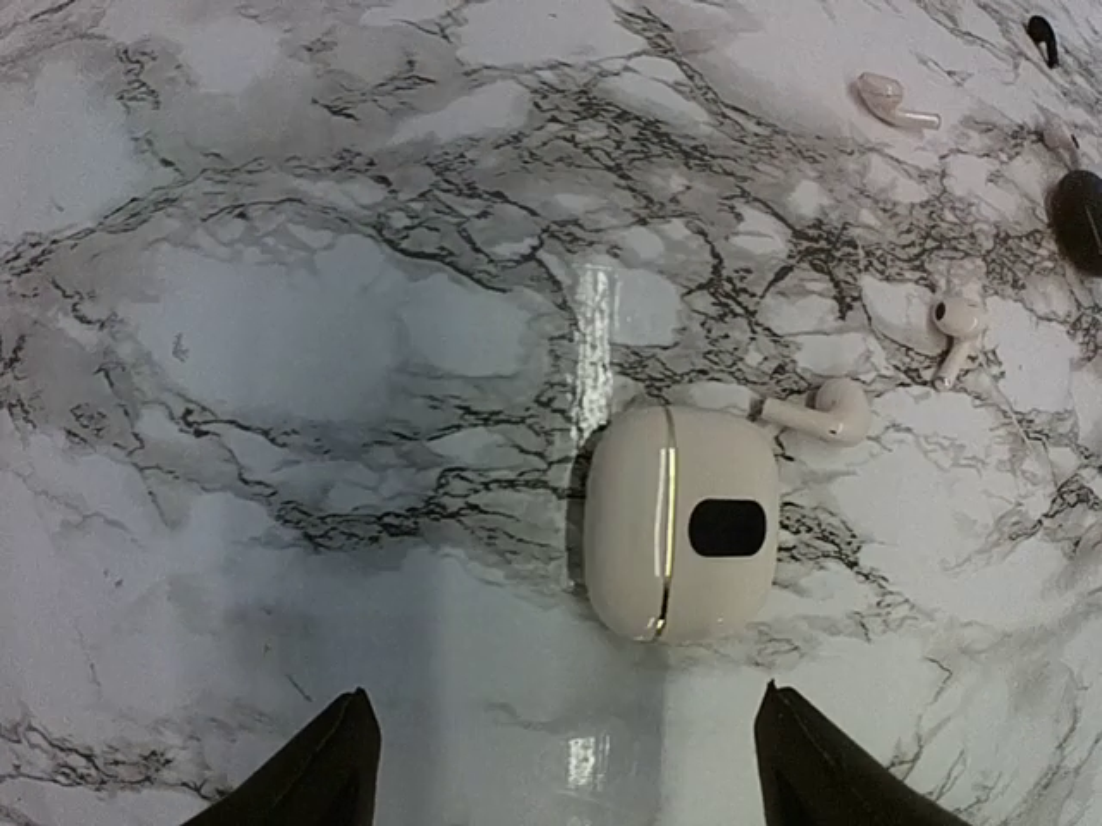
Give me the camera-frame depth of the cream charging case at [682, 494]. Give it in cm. 11.9 centimetres
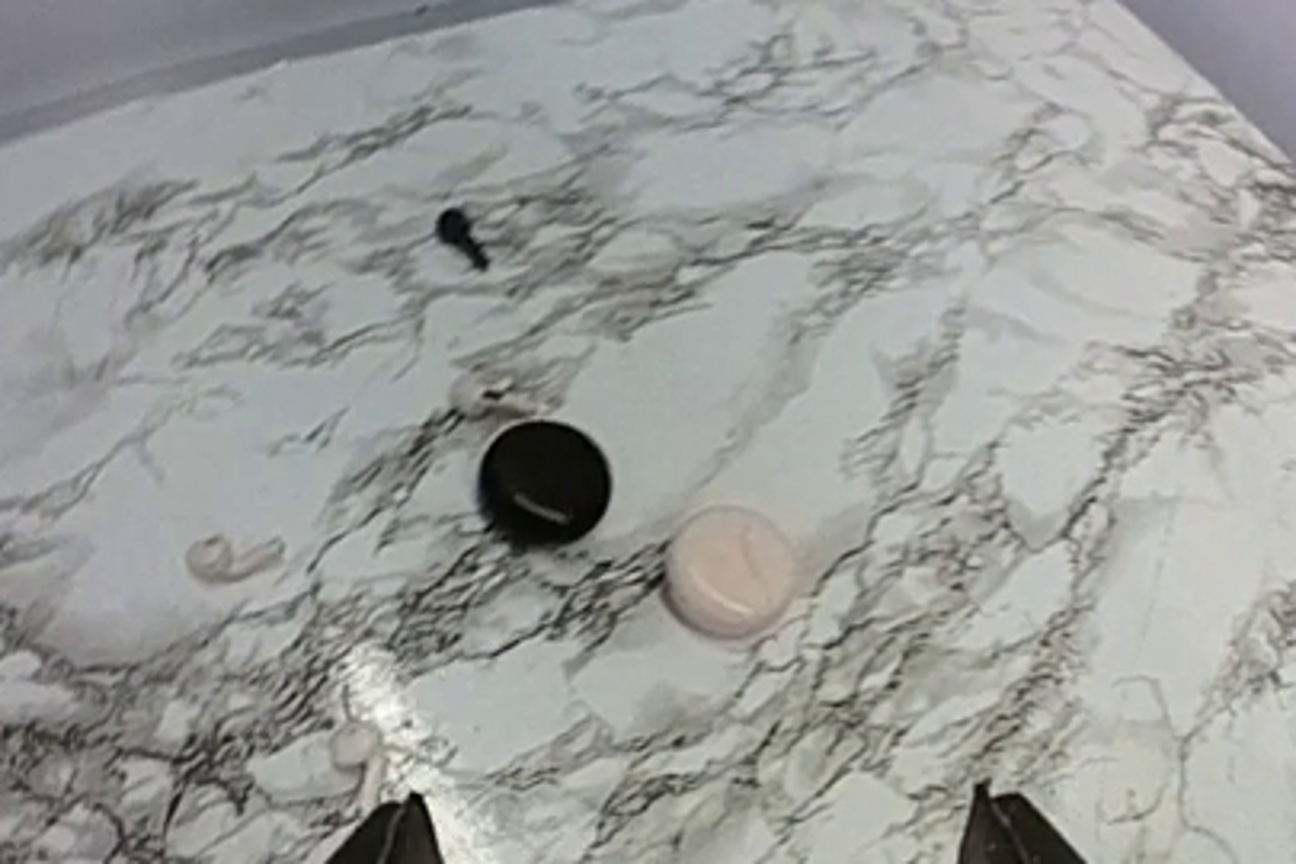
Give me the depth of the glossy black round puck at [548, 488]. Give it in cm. 38.4 centimetres
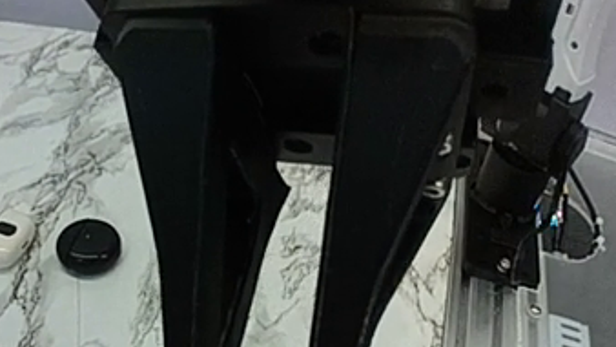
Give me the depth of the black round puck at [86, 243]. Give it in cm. 45.4 centimetres
